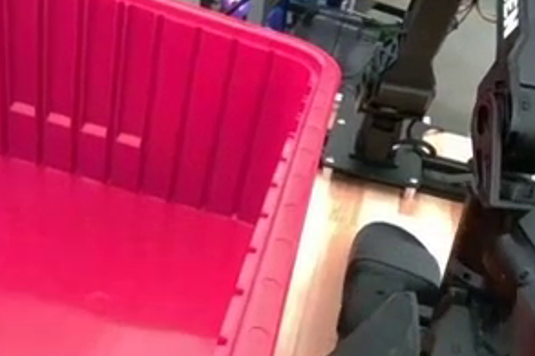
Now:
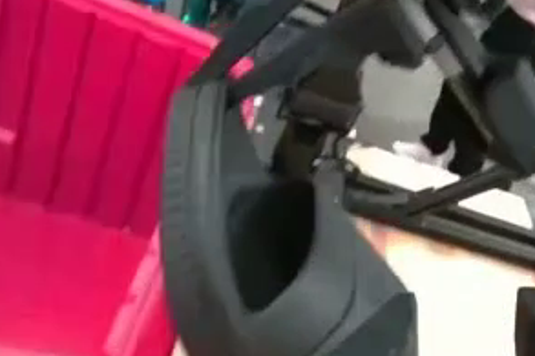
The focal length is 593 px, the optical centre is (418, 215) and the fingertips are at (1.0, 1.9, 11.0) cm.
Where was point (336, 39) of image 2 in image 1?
[412, 31]
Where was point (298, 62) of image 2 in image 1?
[376, 58]
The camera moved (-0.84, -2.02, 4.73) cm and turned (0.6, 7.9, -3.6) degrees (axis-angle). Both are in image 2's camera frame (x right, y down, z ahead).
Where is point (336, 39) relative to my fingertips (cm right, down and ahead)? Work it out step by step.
In image 1: (412, 31)
Lens distortion: small
Corrected for the turn = (412, 31) rotated by (-0.6, -7.9, 3.6) degrees = (341, 33)
Parallax in y = 33 - 39 = -6 px, too small to triangulate
Depth ≈ 20.7 cm
Right of the camera = (x - centre x) * depth / focal length = (336 - 418) * 20.7 / 593 = -2.9 cm
Down from the camera = (y - centre y) * depth / focal length = (39 - 215) * 20.7 / 593 = -6.1 cm
Offset = (right, down, depth) - fingertips = (-2.9, -6.1, 20.7) - (1.0, 1.9, 11.0) = (-3.9, -8.0, 9.7) cm
Is that point where the fingertips would close? no
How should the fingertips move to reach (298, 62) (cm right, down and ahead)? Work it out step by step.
In image 1: (376, 58)
Lens distortion: too large to triangulate
Depth ≈ 21.2 cm
Right of the camera = (x - centre x) * depth / focal length = (298 - 418) * 21.2 / 593 = -4.3 cm
Down from the camera = (y - centre y) * depth / focal length = (62 - 215) * 21.2 / 593 = -5.5 cm
Offset = (right, down, depth) - fingertips = (-4.3, -5.5, 21.2) - (1.0, 1.9, 11.0) = (-5.3, -7.4, 10.2) cm
Is that point where the fingertips would close? no
